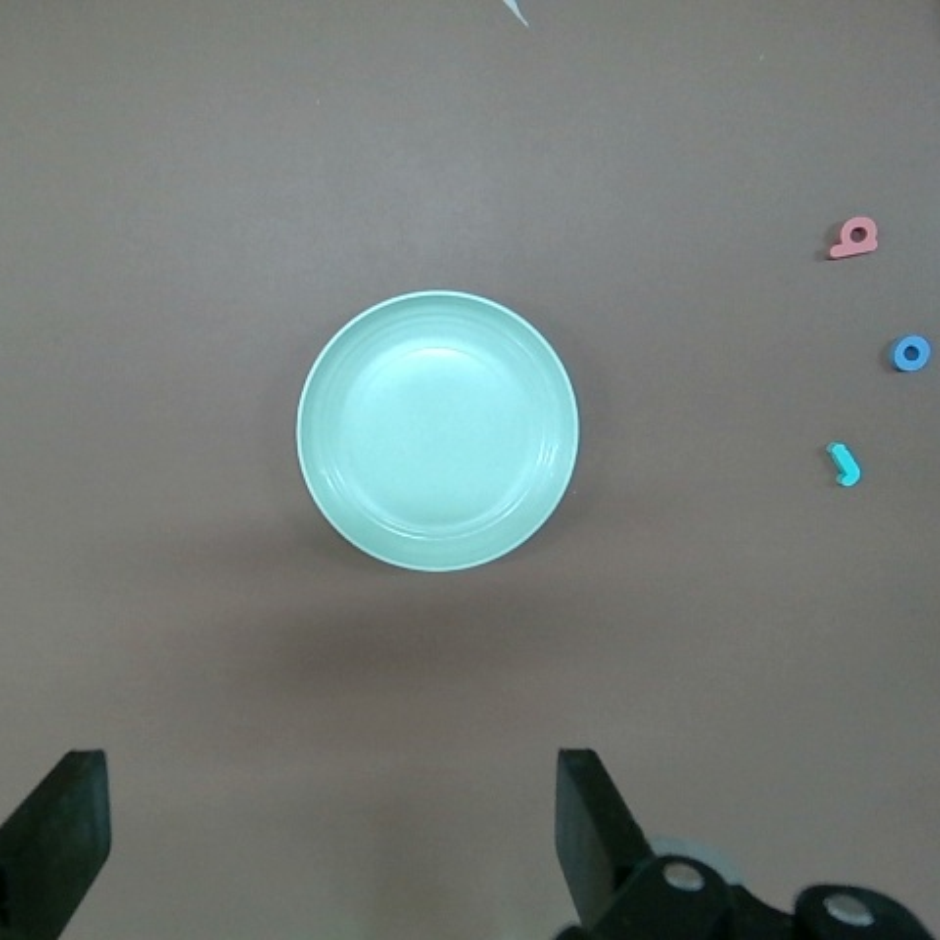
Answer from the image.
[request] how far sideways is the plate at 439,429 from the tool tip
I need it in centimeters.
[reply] Around 5.1 cm right.
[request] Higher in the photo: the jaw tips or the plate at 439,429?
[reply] The plate at 439,429 is higher in the photo.
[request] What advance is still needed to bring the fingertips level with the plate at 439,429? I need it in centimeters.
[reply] Still 39.4 cm.
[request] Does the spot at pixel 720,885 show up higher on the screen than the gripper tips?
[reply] No.
